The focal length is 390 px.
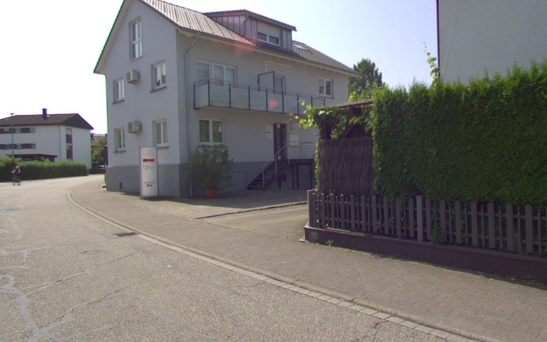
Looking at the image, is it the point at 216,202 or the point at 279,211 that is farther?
the point at 216,202

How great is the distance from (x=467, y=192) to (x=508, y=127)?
0.98m

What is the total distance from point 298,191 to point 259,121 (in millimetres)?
4316

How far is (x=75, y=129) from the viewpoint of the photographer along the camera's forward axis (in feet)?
258

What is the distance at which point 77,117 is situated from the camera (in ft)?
260

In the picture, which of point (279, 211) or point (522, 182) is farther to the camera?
point (279, 211)

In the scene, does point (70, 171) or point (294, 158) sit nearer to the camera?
point (294, 158)

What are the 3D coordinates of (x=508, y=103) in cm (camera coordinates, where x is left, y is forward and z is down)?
(-296, 474, -82)

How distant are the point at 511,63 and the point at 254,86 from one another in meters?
14.3

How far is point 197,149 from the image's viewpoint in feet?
60.1

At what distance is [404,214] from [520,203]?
162 cm

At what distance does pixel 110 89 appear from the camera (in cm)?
2352

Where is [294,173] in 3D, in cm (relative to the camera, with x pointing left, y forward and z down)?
(-124, 2302, 13)

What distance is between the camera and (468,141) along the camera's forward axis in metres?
5.14

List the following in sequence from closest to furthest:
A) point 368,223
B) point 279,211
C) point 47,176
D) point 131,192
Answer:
point 368,223 < point 279,211 < point 131,192 < point 47,176

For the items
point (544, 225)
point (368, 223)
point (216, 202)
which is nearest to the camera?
point (544, 225)

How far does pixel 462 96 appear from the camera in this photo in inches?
203

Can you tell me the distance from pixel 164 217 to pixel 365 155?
25.0 feet

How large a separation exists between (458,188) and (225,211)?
29.5ft

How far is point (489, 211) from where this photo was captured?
5193 mm

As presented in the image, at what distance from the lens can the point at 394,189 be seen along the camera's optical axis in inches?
237

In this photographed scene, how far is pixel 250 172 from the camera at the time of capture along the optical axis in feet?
67.8

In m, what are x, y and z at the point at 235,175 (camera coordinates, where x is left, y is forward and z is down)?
(1.92, 20.02, 0.21)
